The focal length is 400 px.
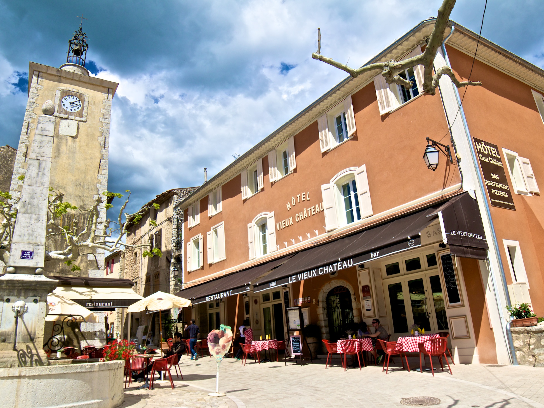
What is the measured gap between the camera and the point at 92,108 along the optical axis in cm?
1883

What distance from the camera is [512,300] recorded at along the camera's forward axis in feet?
26.3

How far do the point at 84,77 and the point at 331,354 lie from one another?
1664cm

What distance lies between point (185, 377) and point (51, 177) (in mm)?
11367

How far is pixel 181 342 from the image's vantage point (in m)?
10.3

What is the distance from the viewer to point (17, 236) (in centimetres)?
565

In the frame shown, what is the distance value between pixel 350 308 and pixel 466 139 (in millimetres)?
5497

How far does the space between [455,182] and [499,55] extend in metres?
4.41

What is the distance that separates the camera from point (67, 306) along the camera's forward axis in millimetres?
9835

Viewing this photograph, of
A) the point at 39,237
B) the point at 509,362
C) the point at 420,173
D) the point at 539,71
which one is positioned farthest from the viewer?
the point at 539,71

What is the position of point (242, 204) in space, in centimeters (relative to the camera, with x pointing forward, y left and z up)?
(1664, 121, -1)

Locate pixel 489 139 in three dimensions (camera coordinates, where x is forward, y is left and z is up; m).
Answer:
(9.72, -5.19, 1.54)

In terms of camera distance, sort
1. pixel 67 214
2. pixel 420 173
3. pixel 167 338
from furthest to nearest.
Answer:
pixel 167 338 > pixel 67 214 > pixel 420 173

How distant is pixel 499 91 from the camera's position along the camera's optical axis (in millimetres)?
10827

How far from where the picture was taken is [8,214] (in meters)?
11.5

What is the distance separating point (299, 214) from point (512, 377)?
7837mm

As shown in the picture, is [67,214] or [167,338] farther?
[167,338]

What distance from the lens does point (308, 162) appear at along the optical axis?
13.3m

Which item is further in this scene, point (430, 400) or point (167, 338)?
point (167, 338)

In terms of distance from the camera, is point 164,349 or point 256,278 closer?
point 164,349

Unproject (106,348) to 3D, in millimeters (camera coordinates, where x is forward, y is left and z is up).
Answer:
(8074, 3361, -2946)

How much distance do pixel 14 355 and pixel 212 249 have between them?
13395mm

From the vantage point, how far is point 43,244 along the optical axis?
229 inches
